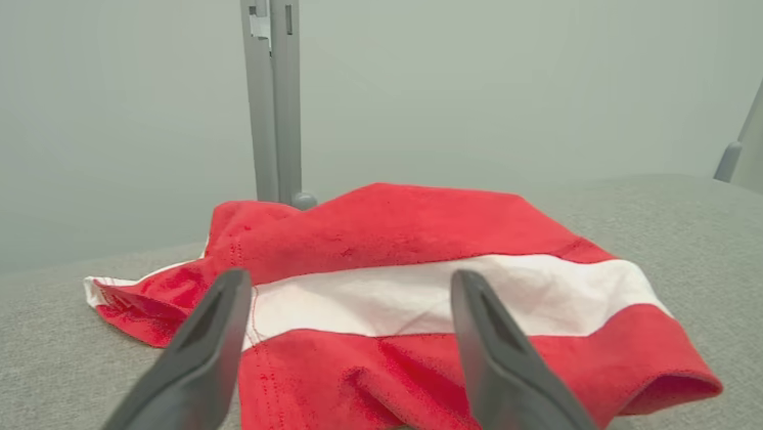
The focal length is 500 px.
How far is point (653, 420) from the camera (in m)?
0.24
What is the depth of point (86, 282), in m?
0.30
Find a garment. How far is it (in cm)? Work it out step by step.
Position in the image: (351, 370)
Endpoints: (401, 424), (405, 185)
Size in the image = √((405 - 401)² + (424 - 185)²) = 239 px
Physical size ≈ 11.4 cm
Depth = focal length · physical size / size in the image = 500 · 11.4 / 239 = 23.8 cm
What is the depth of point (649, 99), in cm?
80.7
